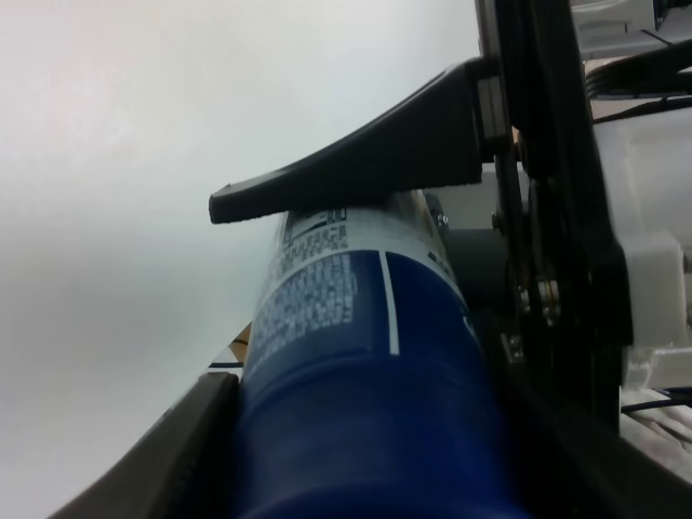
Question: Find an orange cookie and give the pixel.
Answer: no orange cookie in view

